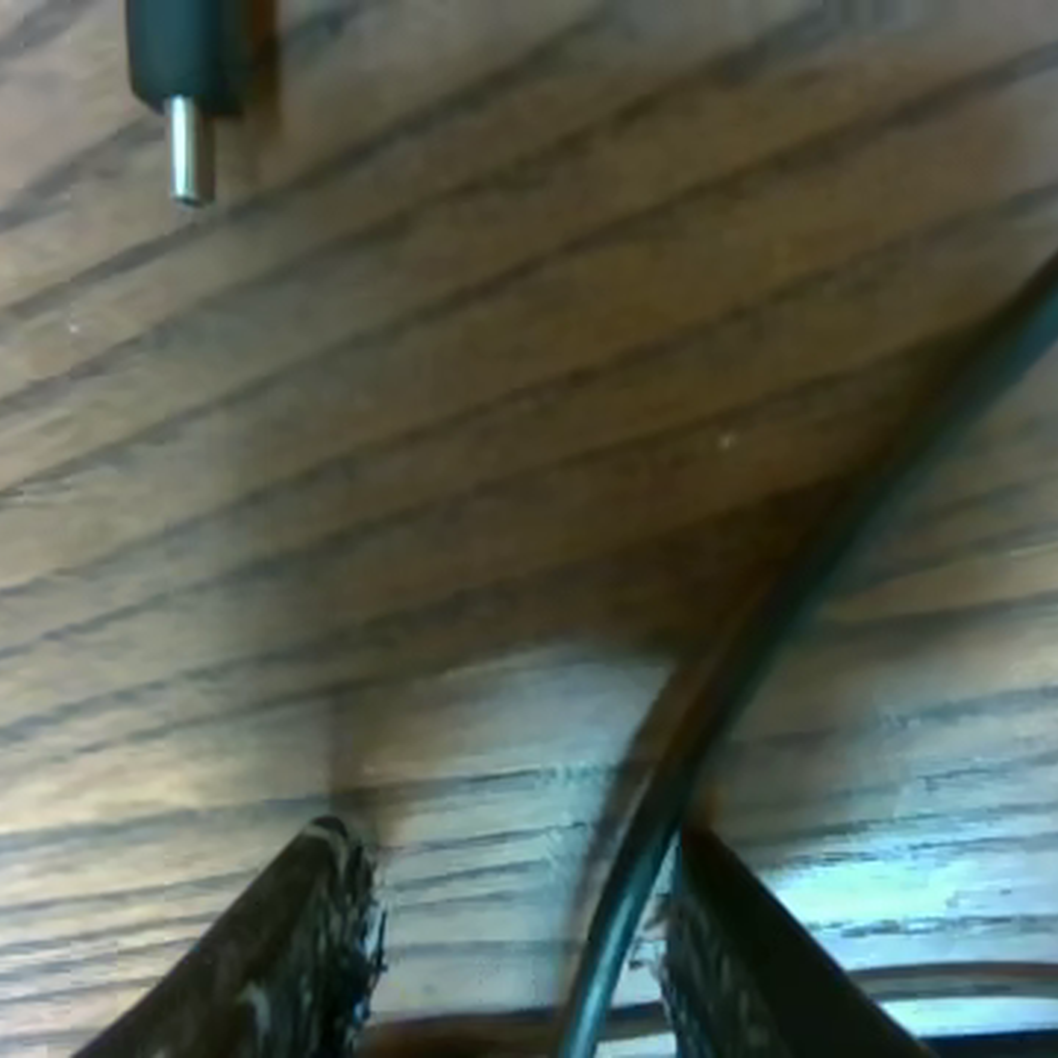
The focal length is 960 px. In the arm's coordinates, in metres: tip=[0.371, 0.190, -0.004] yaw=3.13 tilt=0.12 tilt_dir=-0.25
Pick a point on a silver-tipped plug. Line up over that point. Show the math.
Silver-tipped plug: at (192, 92)
Going straight down, the gripper lands at: (536, 844)
Offset right in the image ≈ -0.026 m
Offset up in the image ≈ 0.072 m
Image right, in the arm's axes = (cos(yaw), sin(yaw)) = (cos(3.13), sin(3.13)) = (-1.000, 0.012)
Image up, in the arm's axes = (-sin(yaw), cos(yaw)) = (-0.012, -1.000)
Move = offset right × image right + offset up × image up = -0.026 × (-1.000, 0.012) + 0.072 × (-0.012, -1.000) = (0.025, -0.072) m
New position = tip + move = (0.371, 0.190) + (0.025, -0.072) = (0.396, 0.118) m
Distance to move = √(0.025² + (-0.072)²) = 0.076 m
Lined up already (within 0.02 m)? 0.076 ≥ 0.02, so no
